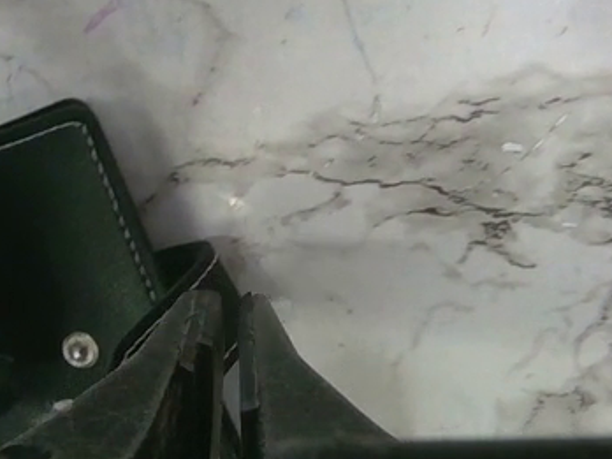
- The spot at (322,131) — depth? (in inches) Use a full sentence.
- Along the camera's viewing axis, the spot at (322,131) is 6.4 inches out.
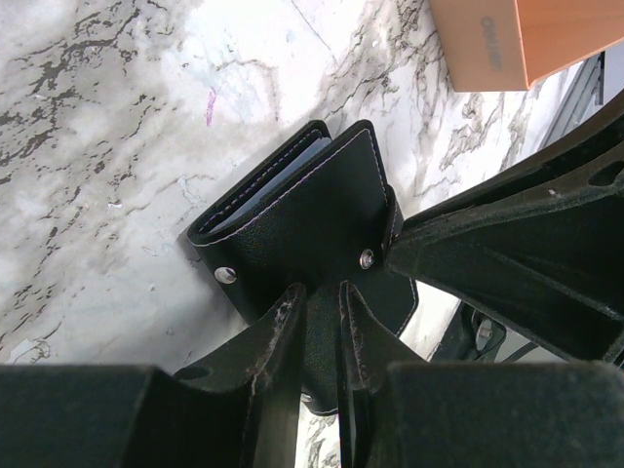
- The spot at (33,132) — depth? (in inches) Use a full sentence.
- Along the camera's viewing axis, the spot at (33,132) is 4.0 inches out.
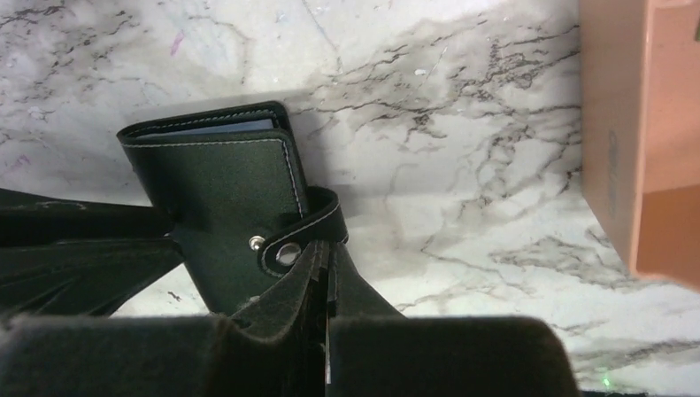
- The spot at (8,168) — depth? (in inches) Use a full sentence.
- Along the camera's viewing axis, the spot at (8,168) is 7.5 inches out.
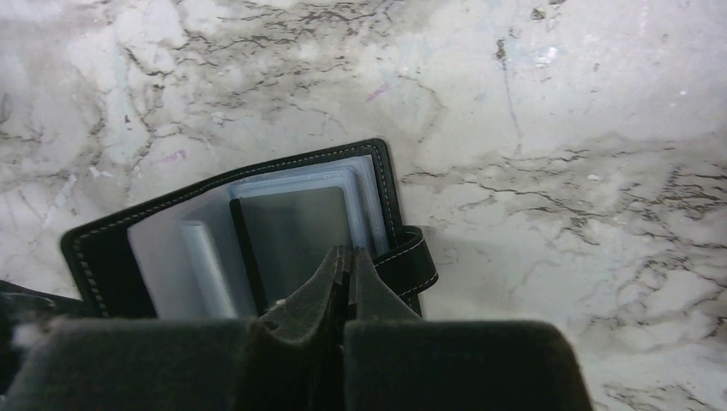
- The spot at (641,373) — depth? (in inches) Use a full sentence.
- Along the camera's viewing axis, the spot at (641,373) is 6.0 inches out.
